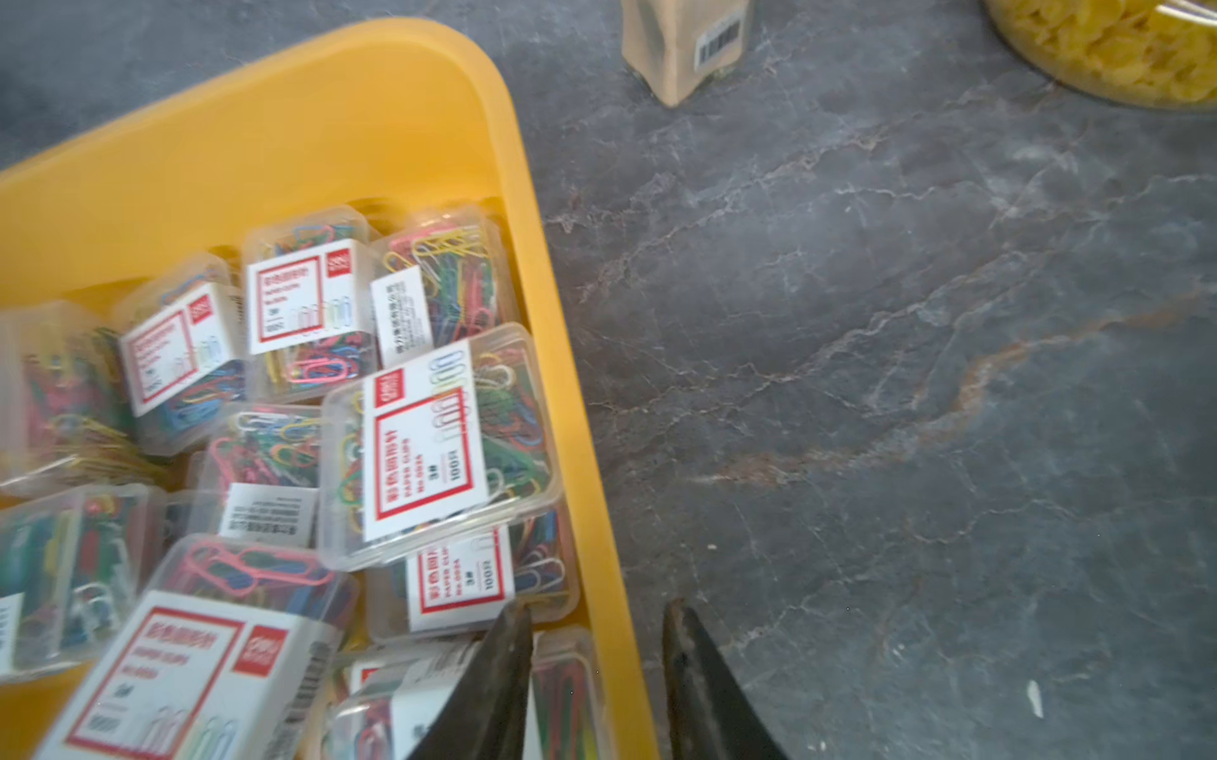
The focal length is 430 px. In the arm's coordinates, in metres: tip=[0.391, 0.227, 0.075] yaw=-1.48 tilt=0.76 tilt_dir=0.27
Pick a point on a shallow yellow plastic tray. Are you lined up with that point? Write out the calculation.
Shallow yellow plastic tray: at (369, 120)
Spot straight below the gripper: (598, 621)
Error right in the picture ≈ -0.082 m
Error up in the picture ≈ 0.146 m
Picture right, in the arm's axes = (cos(yaw), sin(yaw)) = (cos(-1.48), sin(-1.48)) = (0.091, -0.996)
Picture up, in the arm's axes = (-sin(yaw), cos(yaw)) = (0.996, 0.091)
Move = error right × picture right + error up × picture up = -0.082 × (0.091, -0.996) + 0.146 × (0.996, 0.091) = (0.138, 0.095) m
Goal = tip + move = (0.391, 0.227) + (0.138, 0.095) = (0.529, 0.322) m
Length of the move = √(0.138² + 0.095²) = 0.168 m
Lined up (within 0.02 m)? 0.168 ≥ 0.02, so no
